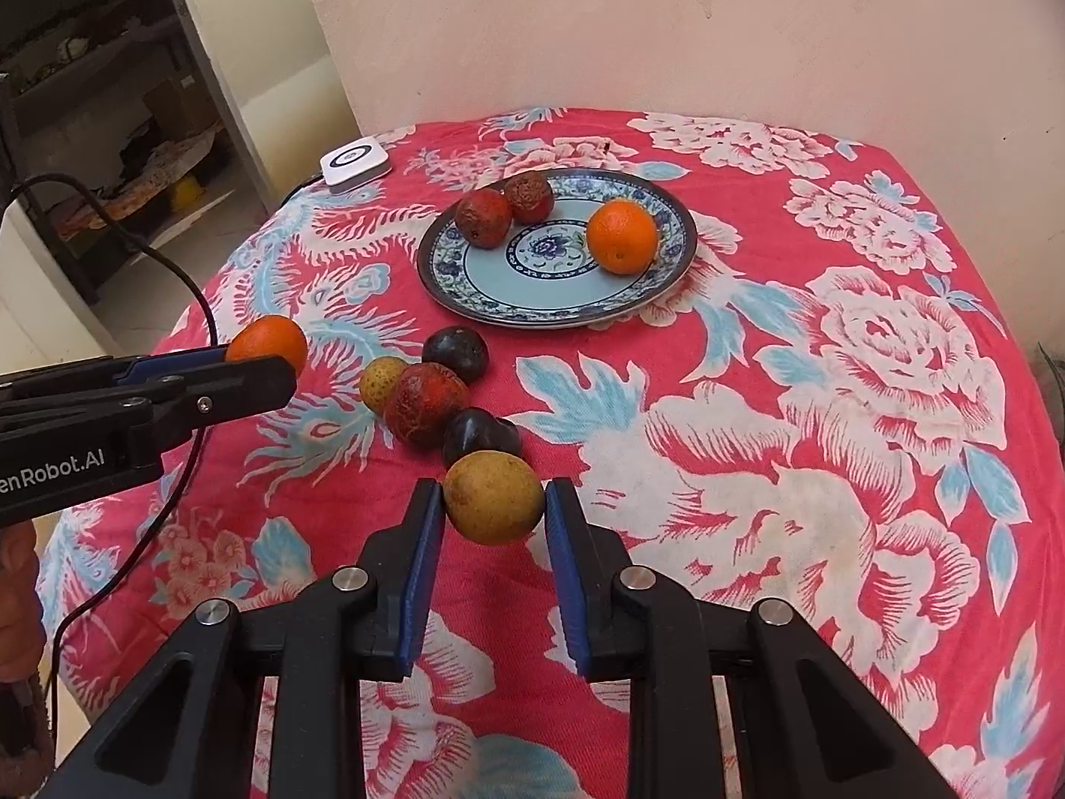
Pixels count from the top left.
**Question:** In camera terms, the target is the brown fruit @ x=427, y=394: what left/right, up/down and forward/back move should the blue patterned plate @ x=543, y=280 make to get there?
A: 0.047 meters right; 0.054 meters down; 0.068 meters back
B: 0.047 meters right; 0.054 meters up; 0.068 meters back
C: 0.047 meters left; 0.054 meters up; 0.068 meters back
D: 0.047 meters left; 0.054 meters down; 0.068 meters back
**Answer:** D

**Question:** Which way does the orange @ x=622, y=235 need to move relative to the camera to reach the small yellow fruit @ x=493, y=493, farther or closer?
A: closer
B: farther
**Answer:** A

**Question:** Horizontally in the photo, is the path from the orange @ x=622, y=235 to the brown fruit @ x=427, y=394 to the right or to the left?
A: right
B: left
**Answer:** B

